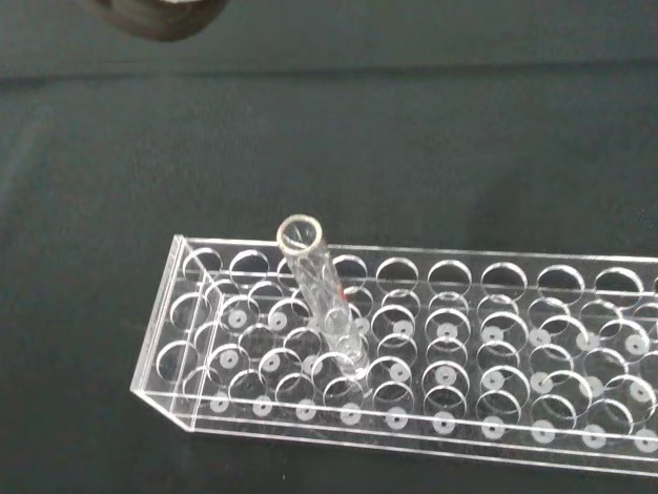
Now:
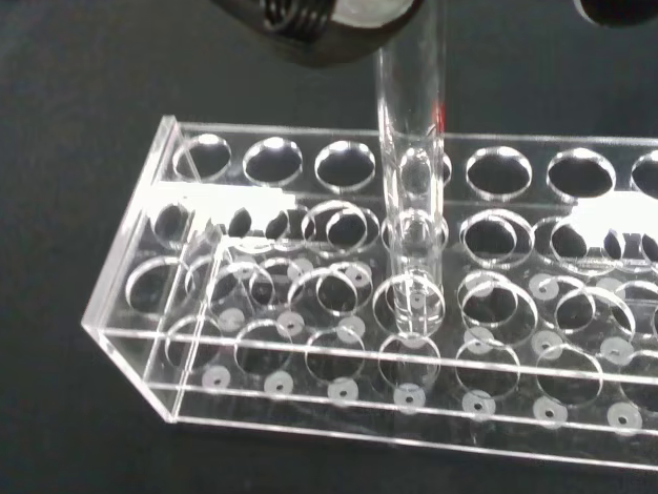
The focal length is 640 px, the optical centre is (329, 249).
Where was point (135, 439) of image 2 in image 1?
[166, 444]
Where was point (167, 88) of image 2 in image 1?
[176, 164]
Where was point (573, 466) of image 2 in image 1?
[455, 459]
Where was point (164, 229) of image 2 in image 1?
[178, 314]
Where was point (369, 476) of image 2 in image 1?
[322, 468]
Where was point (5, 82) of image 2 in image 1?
[50, 159]
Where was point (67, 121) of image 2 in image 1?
[101, 194]
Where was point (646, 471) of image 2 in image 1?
[502, 463]
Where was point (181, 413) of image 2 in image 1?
[196, 426]
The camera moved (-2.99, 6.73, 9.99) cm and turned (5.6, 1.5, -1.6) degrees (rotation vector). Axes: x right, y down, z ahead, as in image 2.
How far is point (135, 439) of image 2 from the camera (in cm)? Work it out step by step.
Match in image 1: (166, 444)
Lens distortion: small
With the camera's turn undone = (166, 444) rotated by (-5.6, -1.5, 1.6) degrees = (135, 511)
Shift in y = 511 − 439 = 72 px
Pixels from centre = 511 − 249 = 262 px
Depth = (focal length × move down − pixels from centre × move ahead) ÷ shift = (640 × 6.73 − 262 × 9.99) ÷ 72 = (4307.2 − 2617.38) ÷ 72 = 1689.82 ÷ 72 = 23.5 cm
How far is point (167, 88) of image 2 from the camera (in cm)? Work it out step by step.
Match in image 1: (176, 164)
Lens distortion: small
With the camera's turn undone = (176, 164) rotated by (-5.6, -1.5, 1.6) degrees = (161, 222)
Shift in y = 222 − 88 = 134 px
Pixels from centre = 222 − 249 = -27 px
Depth = (focal length × move down − pixels from centre × move ahead) ÷ shift = (640 × 6.73 − (-27) × 9.99) ÷ 134 = (4307.2 − (-269.73)) ÷ 134 = 4576.93 ÷ 134 = 34.2 cm
